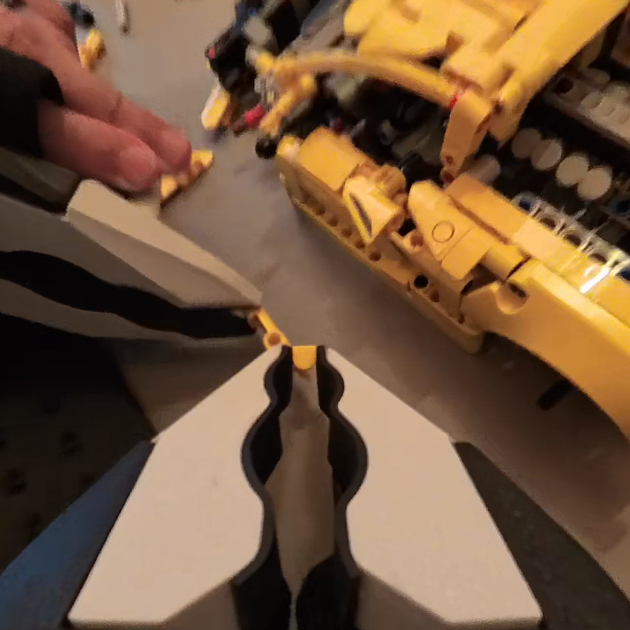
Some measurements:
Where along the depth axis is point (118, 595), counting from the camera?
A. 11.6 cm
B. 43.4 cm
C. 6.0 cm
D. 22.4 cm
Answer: C.
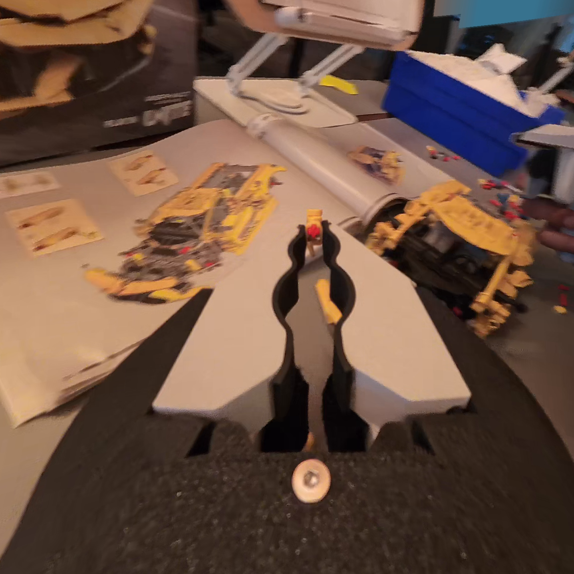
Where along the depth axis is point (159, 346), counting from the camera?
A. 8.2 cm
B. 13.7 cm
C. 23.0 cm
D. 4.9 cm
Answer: A.
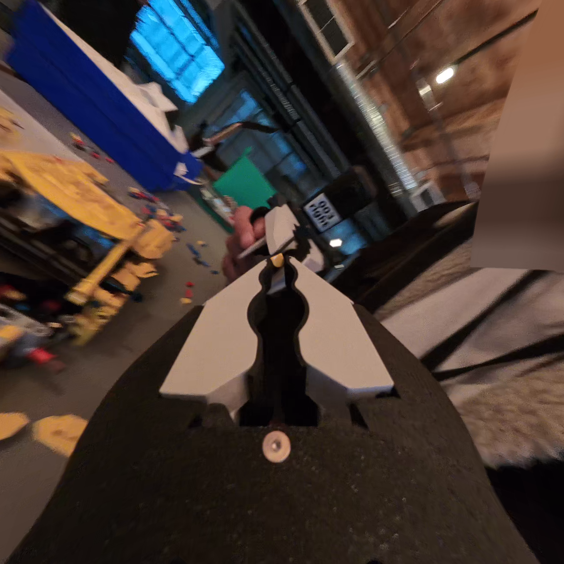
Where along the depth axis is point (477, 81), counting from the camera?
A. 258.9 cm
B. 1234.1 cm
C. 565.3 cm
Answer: A.
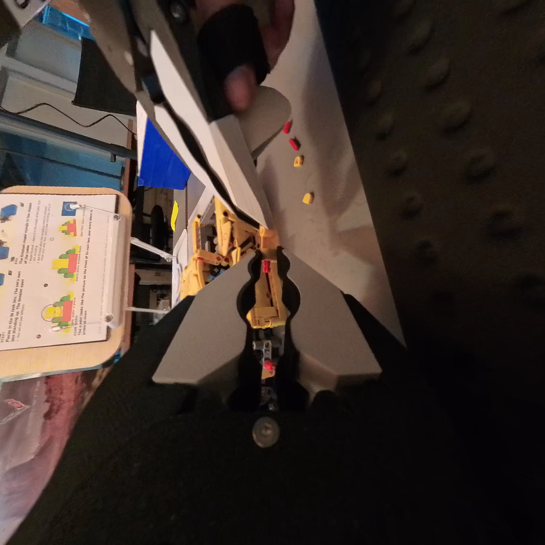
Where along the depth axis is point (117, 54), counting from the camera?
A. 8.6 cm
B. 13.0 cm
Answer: B.
